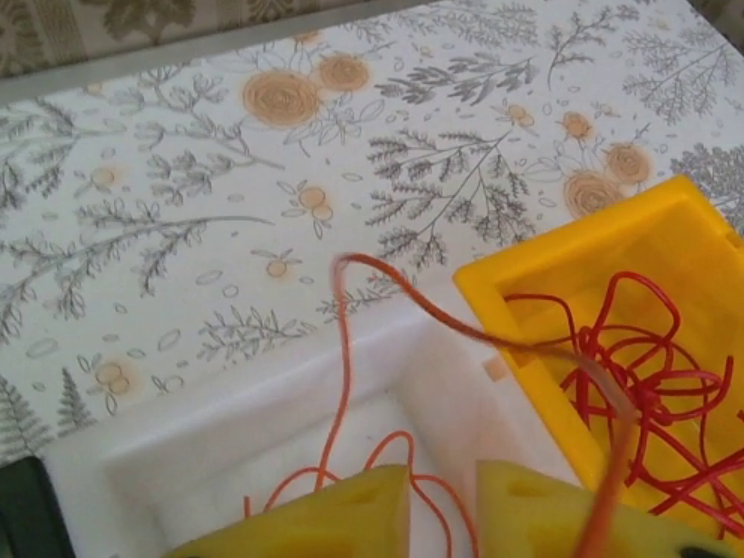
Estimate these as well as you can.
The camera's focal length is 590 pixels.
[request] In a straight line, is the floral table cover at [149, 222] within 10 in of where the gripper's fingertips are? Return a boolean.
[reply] true
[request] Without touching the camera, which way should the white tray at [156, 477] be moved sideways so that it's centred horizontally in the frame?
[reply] right
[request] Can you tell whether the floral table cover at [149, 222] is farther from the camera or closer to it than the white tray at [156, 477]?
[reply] farther
